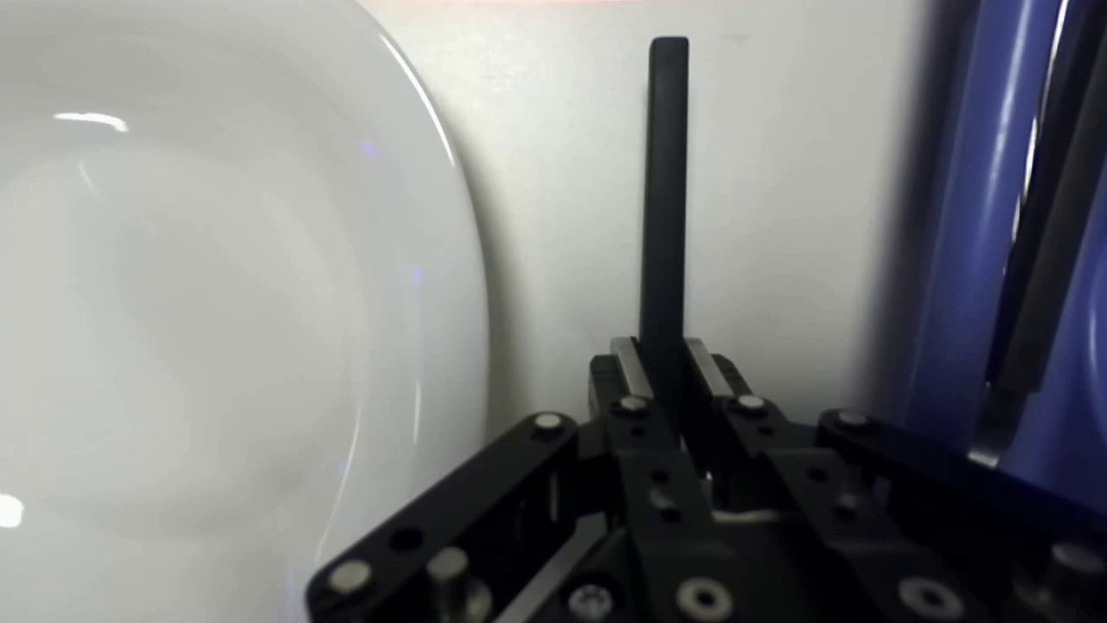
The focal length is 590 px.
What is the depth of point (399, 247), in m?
0.157
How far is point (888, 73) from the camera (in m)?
0.163
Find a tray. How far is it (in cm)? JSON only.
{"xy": [969, 259], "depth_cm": 12.4}
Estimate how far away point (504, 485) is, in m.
0.101
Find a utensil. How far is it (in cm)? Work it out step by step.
Pixel: (667, 189)
Opposite edges: (642, 219), (685, 220)
Size in pixels = sqrt((685 - 642)^2 + (220 - 219)^2) = 43 px
True size: about 1.2 cm
Depth = focal length * true size / size in pixels = 590 * 1.2 / 43 = 16.5 cm
